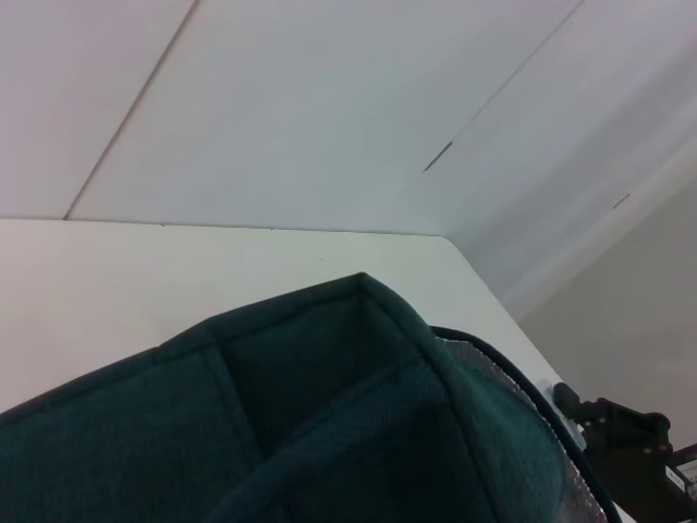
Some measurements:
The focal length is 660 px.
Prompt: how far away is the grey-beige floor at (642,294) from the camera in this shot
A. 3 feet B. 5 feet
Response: B

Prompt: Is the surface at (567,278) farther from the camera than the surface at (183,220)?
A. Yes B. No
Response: A

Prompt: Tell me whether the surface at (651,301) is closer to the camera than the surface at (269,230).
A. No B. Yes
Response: A

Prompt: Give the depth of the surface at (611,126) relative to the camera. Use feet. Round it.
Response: 3 feet.

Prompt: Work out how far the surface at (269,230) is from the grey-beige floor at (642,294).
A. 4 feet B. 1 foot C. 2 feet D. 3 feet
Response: A

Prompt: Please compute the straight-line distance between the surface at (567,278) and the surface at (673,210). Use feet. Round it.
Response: 1 foot.

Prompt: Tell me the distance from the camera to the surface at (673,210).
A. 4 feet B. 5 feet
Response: B

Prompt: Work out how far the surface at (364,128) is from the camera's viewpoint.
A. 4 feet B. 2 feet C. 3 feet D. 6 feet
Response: B

